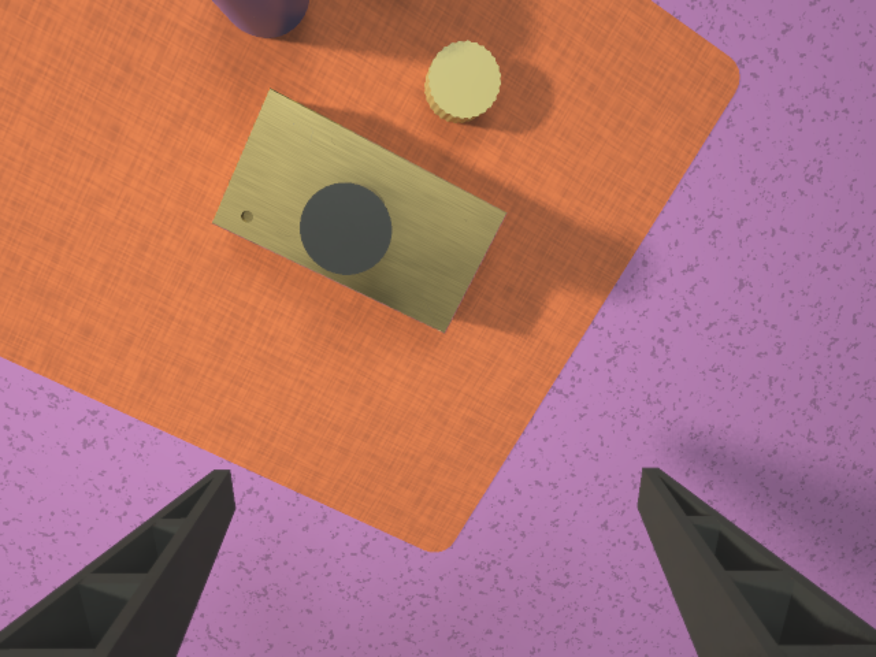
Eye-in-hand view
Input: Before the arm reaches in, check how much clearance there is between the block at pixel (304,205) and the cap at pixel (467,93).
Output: 2.5 centimeters
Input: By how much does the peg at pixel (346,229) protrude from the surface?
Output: 5.8 centimeters
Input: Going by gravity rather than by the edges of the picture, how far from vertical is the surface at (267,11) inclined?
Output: 0 deg
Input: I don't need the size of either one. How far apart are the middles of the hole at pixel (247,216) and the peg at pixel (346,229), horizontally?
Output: 4.1 centimeters
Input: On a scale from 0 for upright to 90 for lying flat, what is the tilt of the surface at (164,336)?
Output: 90 deg
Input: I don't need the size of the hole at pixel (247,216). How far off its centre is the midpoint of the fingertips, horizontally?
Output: 9.0 centimeters
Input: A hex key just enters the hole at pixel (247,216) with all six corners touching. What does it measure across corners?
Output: 0.5 centimeters
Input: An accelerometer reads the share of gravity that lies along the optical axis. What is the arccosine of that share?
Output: 15 deg
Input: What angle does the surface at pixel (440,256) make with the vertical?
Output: 90 deg
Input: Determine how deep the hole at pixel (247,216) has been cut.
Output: 0.5 centimeters
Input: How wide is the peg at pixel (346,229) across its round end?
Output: 2.8 centimeters
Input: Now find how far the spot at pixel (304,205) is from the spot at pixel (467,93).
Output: 8.1 centimeters
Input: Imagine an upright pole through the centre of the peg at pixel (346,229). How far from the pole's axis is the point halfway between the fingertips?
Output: 6.6 centimeters
